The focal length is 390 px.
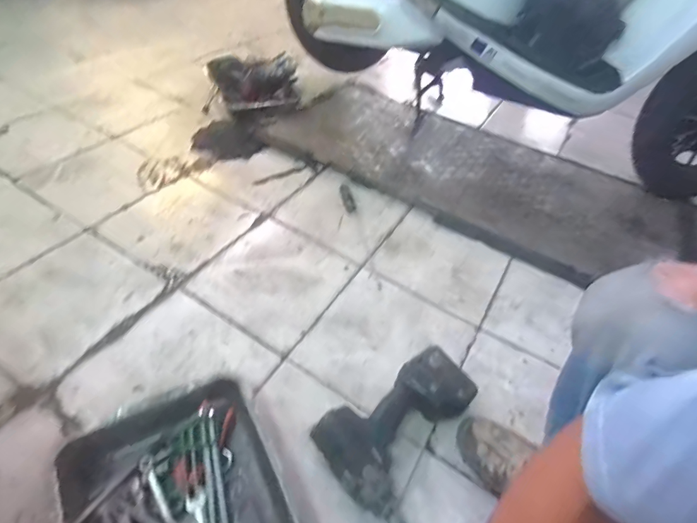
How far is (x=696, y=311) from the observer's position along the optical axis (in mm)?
280

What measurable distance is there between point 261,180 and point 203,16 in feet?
5.783

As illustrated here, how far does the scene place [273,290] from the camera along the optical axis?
34.05 inches

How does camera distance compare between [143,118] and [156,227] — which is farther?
[143,118]

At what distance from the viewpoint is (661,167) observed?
1.322 meters

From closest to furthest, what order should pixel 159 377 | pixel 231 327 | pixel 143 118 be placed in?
1. pixel 159 377
2. pixel 231 327
3. pixel 143 118

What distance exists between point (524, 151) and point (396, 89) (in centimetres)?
94.5

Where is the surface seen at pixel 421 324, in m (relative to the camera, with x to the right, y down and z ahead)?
(0.160, 0.138, 0.850)

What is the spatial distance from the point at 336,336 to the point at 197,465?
33.4 centimetres

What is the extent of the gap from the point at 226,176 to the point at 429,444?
0.891m

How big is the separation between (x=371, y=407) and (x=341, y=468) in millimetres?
149

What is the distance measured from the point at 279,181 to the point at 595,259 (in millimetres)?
891

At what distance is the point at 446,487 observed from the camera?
2.074 feet

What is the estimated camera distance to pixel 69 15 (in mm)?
2080

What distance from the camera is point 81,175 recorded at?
43.00 inches

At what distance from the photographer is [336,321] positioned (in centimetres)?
82.0

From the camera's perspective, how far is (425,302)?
89.5 centimetres

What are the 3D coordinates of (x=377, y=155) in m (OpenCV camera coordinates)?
(0.098, -0.354, 1.287)

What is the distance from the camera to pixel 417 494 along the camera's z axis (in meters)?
0.614

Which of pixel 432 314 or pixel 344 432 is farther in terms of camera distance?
pixel 432 314

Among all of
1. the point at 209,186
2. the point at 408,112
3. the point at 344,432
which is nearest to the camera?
the point at 344,432

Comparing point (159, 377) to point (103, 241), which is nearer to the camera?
point (159, 377)

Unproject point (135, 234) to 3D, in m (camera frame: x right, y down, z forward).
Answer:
(-0.526, -0.066, 0.954)
